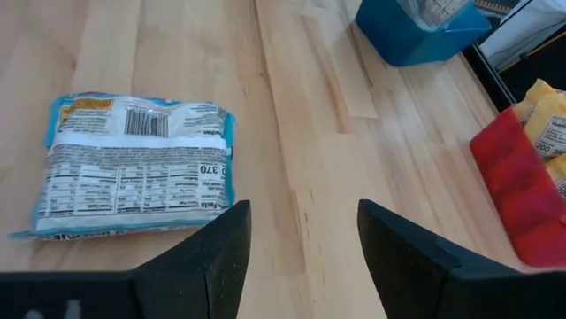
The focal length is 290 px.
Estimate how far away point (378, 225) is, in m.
0.088
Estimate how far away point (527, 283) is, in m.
0.043
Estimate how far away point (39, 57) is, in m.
0.245
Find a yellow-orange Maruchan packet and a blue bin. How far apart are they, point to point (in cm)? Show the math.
Yellow-orange Maruchan packet: at (523, 109), depth ≈ 32.4 cm
Blue bin: at (409, 45), depth ≈ 38.9 cm
Gap in the image plane ≈ 14.1 cm
Depth gap = 38.9 - 32.4 = 6.5 cm
Straight-line distance = √(gap in the image plane² + depth gap²) = √(14.1² + 6.5²) = 15.5 cm
